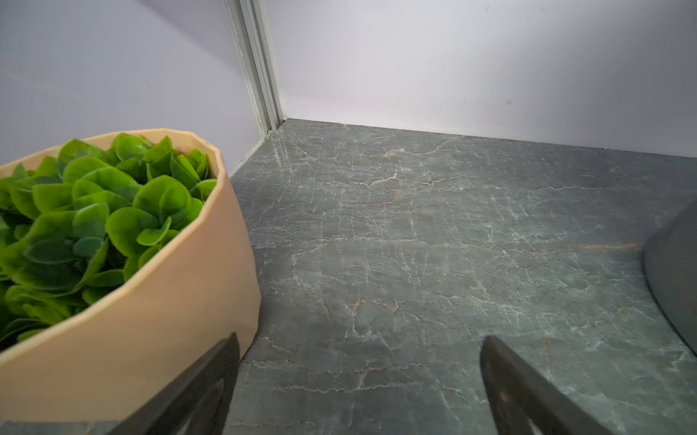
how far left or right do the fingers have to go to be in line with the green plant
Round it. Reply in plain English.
Measured sideways from the fingers, the position of the green plant is 11 centimetres left.

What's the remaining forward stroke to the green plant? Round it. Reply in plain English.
Projected onto the approach axis, the distance from the fingertips to the green plant comes to 3 centimetres.

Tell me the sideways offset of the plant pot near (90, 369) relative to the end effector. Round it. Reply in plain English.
The lateral offset of the plant pot from the gripper fingertips is 9 centimetres left.

